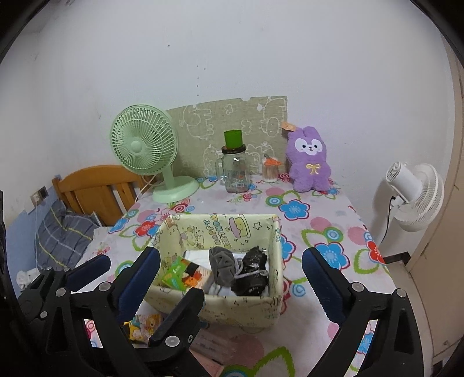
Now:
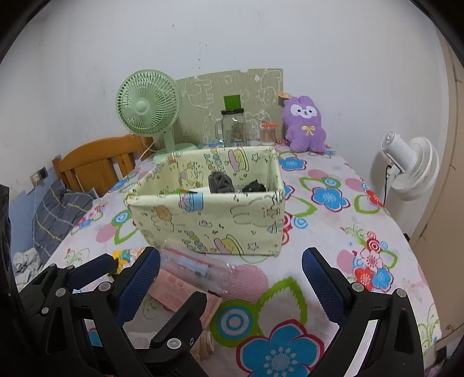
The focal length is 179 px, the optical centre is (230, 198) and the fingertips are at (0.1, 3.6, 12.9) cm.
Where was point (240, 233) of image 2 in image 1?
[240, 318]
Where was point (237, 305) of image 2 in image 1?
[237, 370]
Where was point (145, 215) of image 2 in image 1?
[151, 298]
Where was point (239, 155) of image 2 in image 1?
[240, 223]
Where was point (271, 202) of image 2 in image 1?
[269, 306]
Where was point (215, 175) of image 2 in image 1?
[216, 254]
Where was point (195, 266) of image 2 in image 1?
[200, 339]
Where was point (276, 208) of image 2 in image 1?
[274, 309]
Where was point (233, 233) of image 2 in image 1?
[233, 317]
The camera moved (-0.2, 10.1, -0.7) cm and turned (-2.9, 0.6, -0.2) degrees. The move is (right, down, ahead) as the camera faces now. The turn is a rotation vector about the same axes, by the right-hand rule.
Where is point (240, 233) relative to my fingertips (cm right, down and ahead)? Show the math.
In image 1: (240, 318)
Lens distortion: too large to triangulate
Estimated depth ≈ 20.4 cm
Right of the camera = (x − centre x) × depth ÷ focal length = (240 − 230) × 20.4 ÷ 179 = 1.1 cm
Down from the camera = (y − centre y) × depth ÷ focal length = (233 − 198) × 20.4 ÷ 179 = 4.0 cm
From the fingertips = (right, down, depth) − fingertips = (1.1, 4.0, 20.4) − (0.1, 3.6, 12.9) = (1.0, 0.4, 7.5) cm
If I closed now, would that point be between the fingertips? no
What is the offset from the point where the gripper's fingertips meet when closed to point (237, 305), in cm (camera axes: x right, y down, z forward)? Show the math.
In image 1: (237, 370)
Lens distortion: too large to triangulate
Estimated depth ≈ 17.3 cm
Right of the camera ≈ 0.8 cm
Down from the camera ≈ 11.9 cm
From the fingertips = (right, down, depth) − fingertips = (0.8, 11.9, 17.3) − (0.1, 3.6, 12.9) = (0.7, 8.3, 4.4) cm
If I closed now, would that point be between the fingertips? no
